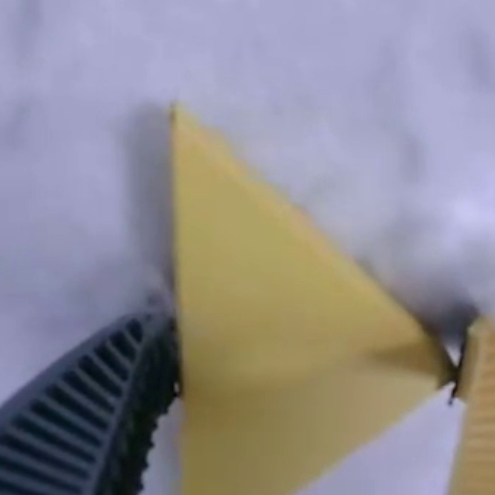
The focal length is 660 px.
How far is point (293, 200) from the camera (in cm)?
10.1
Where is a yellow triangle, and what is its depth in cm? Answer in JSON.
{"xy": [305, 360], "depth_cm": 11.0}
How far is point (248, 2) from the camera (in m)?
0.089
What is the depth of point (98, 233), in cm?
10.5
